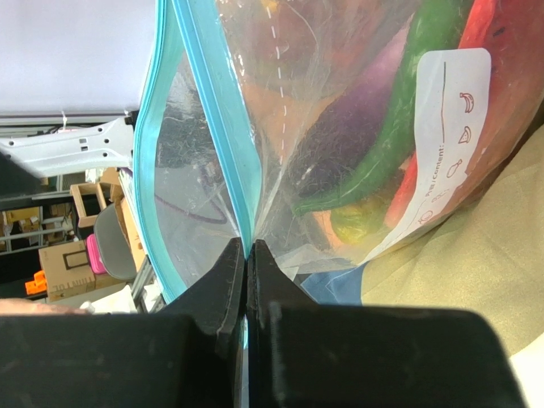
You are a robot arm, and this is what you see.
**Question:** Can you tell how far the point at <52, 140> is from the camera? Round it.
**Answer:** 45 cm, roughly.

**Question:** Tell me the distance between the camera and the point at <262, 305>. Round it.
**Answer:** About 8 cm.

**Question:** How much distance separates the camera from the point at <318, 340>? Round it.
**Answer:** It's 3 cm away.

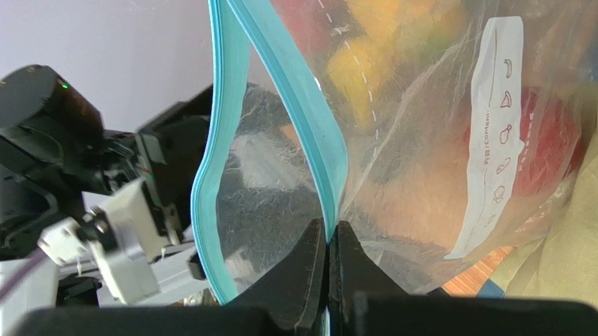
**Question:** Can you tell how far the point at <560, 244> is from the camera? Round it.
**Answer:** 25 cm, roughly.

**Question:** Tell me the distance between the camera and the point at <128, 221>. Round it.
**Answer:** About 27 cm.

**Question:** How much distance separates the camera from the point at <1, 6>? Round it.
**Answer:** It's 61 cm away.

